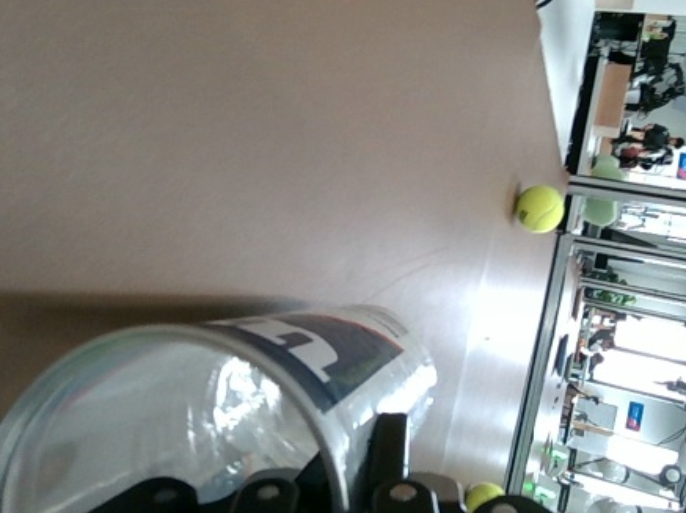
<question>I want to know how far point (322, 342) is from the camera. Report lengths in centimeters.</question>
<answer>16 cm</answer>
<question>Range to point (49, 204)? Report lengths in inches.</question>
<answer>7 in</answer>
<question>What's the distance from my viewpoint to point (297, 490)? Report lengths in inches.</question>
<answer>5 in</answer>
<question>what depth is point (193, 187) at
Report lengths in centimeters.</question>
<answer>22 cm</answer>
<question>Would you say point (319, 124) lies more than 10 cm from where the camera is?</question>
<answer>yes</answer>
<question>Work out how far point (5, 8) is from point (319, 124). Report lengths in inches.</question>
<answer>6 in</answer>
